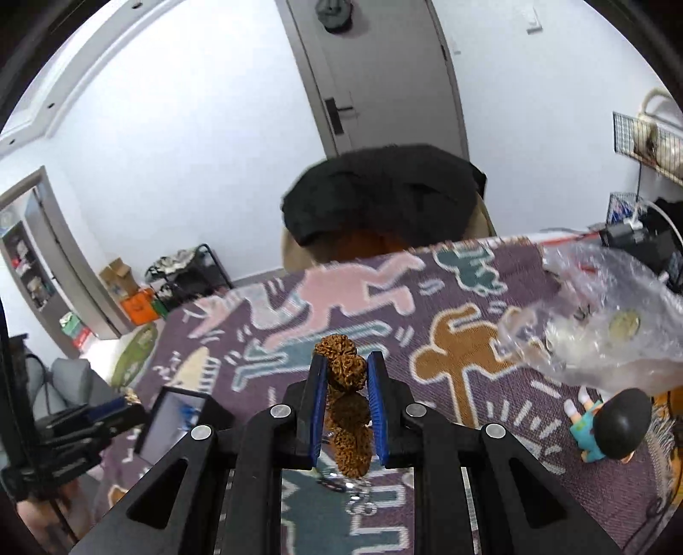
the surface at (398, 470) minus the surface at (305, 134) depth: -113.7 centimeters
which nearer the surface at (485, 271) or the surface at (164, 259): the surface at (485, 271)
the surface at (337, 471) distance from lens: 21.9 centimeters
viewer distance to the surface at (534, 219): 90.0 centimeters
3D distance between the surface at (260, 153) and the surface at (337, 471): 166.3 centimeters
